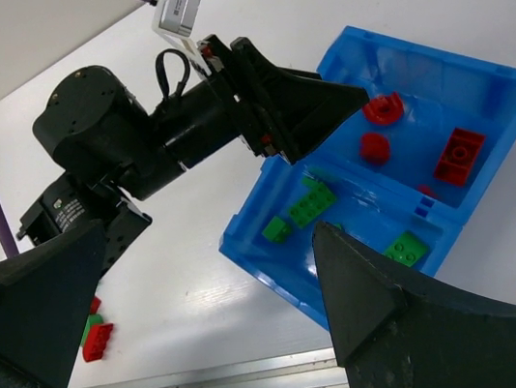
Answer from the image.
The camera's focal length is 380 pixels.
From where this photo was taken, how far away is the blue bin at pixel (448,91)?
About 0.429 metres

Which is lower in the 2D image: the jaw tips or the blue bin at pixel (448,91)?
The jaw tips

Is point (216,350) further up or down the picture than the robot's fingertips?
Down

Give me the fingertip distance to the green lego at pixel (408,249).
About 0.367 metres

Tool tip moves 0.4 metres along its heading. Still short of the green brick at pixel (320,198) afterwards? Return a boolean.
False

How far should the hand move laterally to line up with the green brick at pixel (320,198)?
0.134 metres to the right

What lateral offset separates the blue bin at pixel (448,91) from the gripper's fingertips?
0.263 metres to the right

